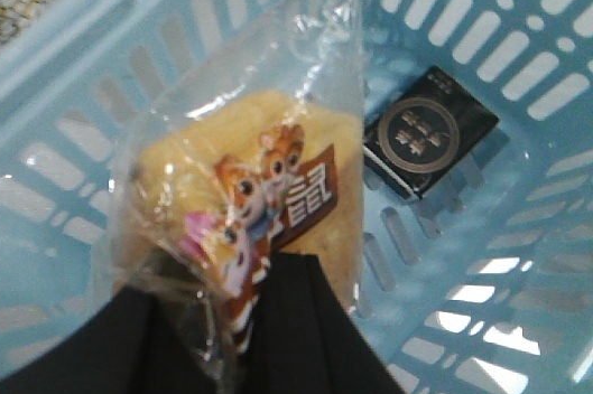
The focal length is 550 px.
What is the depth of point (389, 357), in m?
0.32
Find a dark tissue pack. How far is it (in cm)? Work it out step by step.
Position in the image: (434, 124)
Edge pixels: (380, 175), (467, 91)
Size in pixels = √((467 - 380)² + (175 - 91)²) = 121 px
Physical size ≈ 7.7 cm
Depth = focal length × physical size / size in pixels = 550 × 7.7 / 121 = 35.0 cm
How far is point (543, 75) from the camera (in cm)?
30.9
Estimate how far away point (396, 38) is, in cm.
37.6
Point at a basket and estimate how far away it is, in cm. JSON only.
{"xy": [130, 35], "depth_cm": 22.9}
